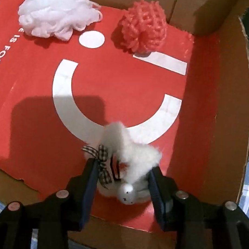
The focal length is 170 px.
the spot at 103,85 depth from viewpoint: 0.165 meters
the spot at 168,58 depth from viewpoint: 0.185 meters
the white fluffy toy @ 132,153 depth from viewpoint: 0.104 meters
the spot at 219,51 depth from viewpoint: 0.157 meters
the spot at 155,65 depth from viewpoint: 0.180 meters
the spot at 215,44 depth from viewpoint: 0.169 meters
